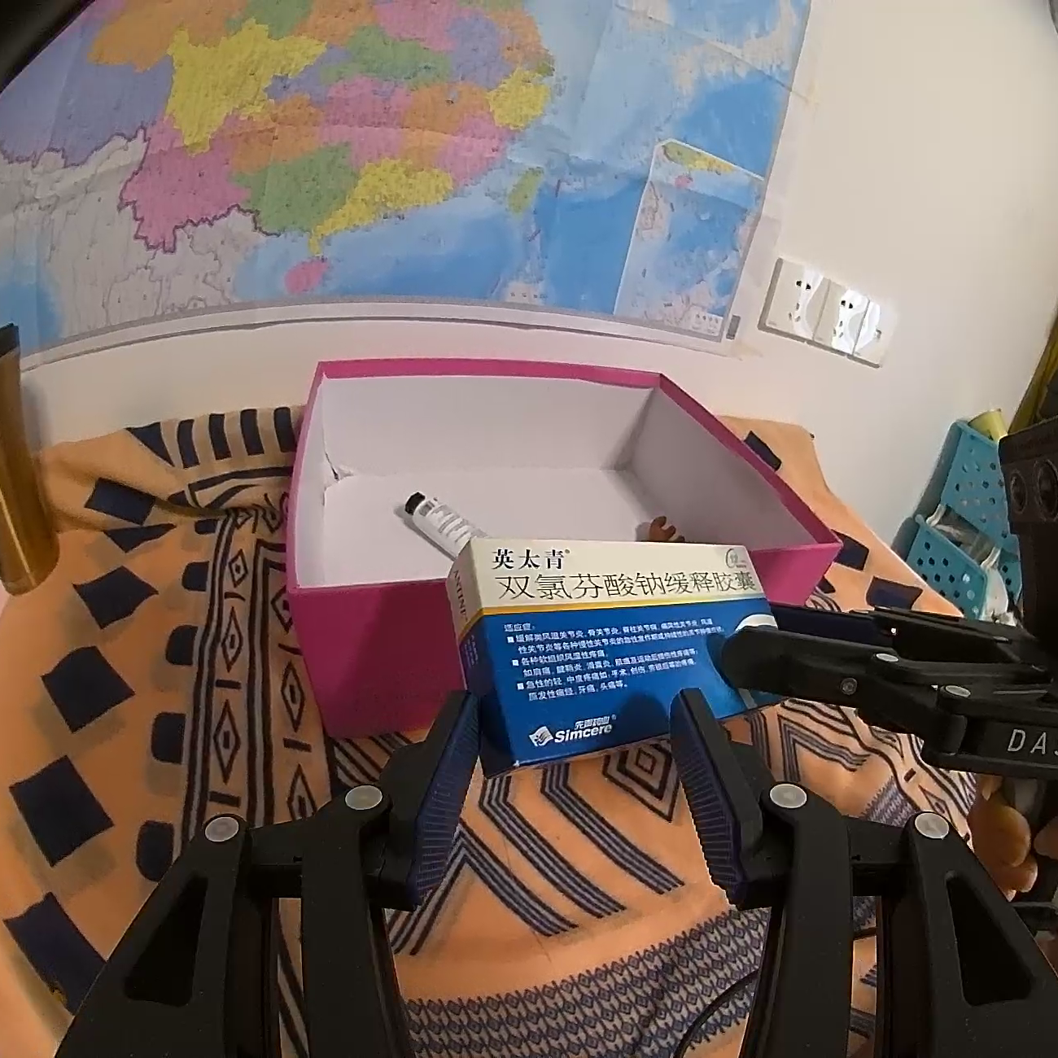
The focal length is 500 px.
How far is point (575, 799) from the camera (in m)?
0.230
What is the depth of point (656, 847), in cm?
21.5
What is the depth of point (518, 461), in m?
0.433
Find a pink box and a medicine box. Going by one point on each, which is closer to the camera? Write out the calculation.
Pink box: at (532, 449), depth: about 42.9 cm
Medicine box: at (582, 640), depth: about 12.8 cm
Compare the depths: 12.8 < 42.9
Closer to the camera: medicine box
